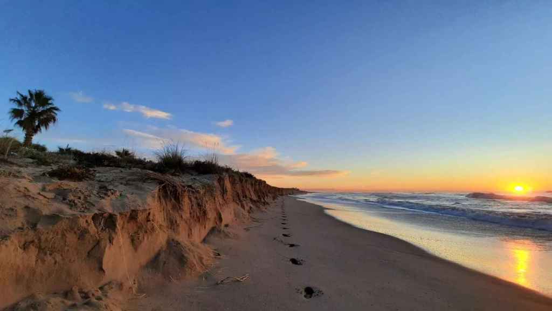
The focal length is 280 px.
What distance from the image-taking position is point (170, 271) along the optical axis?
3908mm

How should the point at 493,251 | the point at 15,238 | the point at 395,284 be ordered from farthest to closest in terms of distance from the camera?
the point at 493,251
the point at 395,284
the point at 15,238

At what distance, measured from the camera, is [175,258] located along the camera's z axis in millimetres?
4090

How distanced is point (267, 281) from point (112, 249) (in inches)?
84.9

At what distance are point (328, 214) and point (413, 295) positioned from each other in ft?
36.4

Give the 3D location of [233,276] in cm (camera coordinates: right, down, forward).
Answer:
(-64, 184, 422)

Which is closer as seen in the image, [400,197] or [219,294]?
[219,294]

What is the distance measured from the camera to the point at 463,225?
11914 mm

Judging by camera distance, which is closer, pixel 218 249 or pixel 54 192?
pixel 54 192

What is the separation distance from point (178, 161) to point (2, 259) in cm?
533

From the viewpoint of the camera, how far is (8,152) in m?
4.91

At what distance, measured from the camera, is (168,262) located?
399 cm

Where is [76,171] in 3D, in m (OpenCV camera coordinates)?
(-2.93, 0.23, 4.10)

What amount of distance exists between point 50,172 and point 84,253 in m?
1.42

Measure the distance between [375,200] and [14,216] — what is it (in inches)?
1495

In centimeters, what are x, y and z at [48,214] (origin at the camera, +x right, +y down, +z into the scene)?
(-248, 64, 302)

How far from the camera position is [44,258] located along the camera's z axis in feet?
9.48

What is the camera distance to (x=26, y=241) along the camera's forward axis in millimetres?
2787

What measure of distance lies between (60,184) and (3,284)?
130cm

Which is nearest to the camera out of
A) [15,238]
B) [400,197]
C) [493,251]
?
[15,238]

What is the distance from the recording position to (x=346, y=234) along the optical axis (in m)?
8.75

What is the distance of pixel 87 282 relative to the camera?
3.07 metres

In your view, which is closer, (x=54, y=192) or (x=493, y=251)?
(x=54, y=192)
